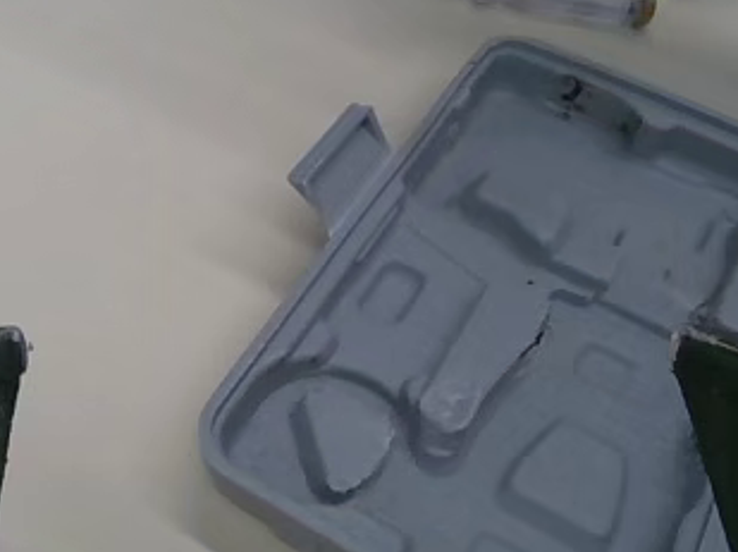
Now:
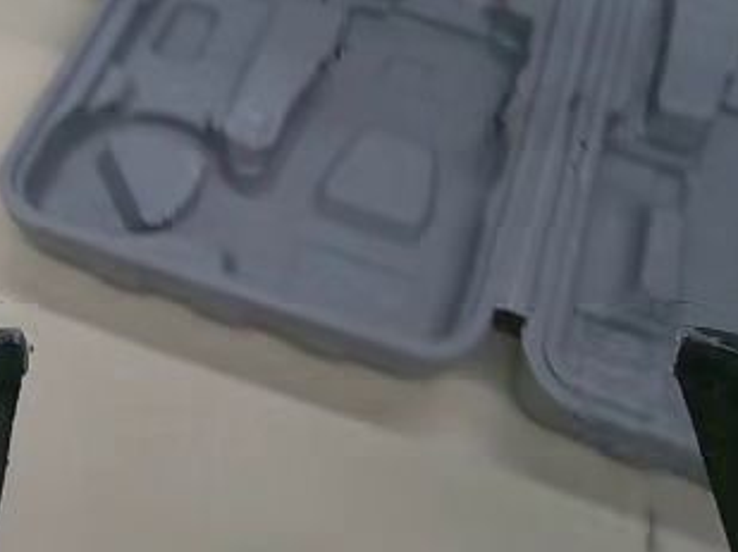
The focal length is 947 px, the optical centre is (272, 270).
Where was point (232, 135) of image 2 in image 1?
[427, 410]
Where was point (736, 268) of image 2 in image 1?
out of view
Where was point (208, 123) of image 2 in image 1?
[403, 392]
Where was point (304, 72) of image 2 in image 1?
[503, 356]
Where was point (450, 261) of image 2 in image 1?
out of view
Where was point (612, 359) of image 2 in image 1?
out of view
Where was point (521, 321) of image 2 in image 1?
out of view
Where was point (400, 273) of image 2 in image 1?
out of view
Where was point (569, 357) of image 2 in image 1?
out of view
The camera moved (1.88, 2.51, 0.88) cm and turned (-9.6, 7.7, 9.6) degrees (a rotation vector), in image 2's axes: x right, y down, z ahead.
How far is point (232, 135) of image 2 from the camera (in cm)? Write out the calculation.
In image 1: (427, 410)
Lens distortion: small
Without the rotation = (427, 410) rotated by (9.6, -7.7, -9.6) degrees = (305, 233)
Disparity in y = 233 - 135 = 98 px
Pixels from centre = 233 - 270 = -37 px
Depth = (focal length · move down - pixels from centre · move ahead) / disparity = (947 · 2.51 - (-37) · 0.88) / 98 = (2376.97 - (-32.56)) / 98 = 2409.53 / 98 = 24.6 cm
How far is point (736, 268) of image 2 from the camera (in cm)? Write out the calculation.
In image 1: out of view, so can't triangulate
Estimated depth ≈ 23.9 cm
